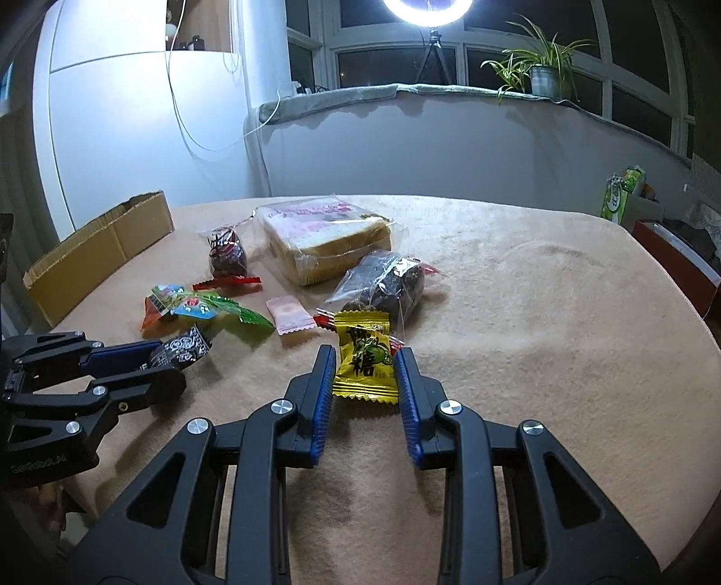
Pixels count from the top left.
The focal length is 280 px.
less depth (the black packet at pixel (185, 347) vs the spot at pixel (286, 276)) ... the black packet at pixel (185, 347)
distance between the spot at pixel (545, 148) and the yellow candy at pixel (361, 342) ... 0.770m
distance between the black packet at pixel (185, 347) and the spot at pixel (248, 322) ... 0.042m
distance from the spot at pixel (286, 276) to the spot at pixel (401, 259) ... 0.094m
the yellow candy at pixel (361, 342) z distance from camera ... 0.127m
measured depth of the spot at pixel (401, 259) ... 0.172m
